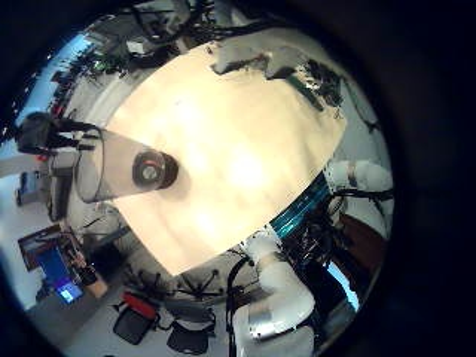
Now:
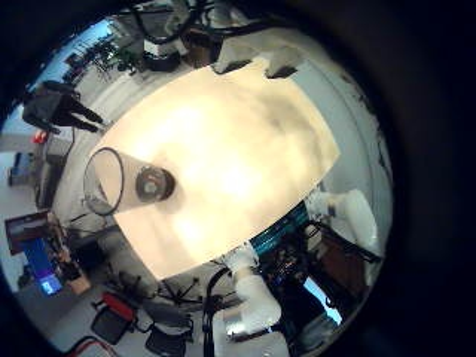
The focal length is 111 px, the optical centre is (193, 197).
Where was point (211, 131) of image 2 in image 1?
[209, 106]
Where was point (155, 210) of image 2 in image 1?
[159, 199]
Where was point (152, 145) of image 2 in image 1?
[149, 132]
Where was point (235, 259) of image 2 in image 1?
[256, 246]
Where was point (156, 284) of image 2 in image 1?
[176, 280]
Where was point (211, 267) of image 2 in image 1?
[231, 257]
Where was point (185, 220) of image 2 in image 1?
[194, 207]
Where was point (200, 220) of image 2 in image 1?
[210, 205]
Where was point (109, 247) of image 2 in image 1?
[126, 247]
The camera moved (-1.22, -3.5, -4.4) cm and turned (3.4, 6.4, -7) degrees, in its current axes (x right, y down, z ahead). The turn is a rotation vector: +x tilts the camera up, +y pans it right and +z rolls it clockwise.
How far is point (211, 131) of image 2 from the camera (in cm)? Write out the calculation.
Same point in image 1: (209, 106)
Lens distortion: too large to triangulate
Depth by eye ≈ 36.3 cm
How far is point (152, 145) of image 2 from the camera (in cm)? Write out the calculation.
Same point in image 1: (149, 132)
Lens distortion: too large to triangulate
Depth by eye ≈ 39.4 cm
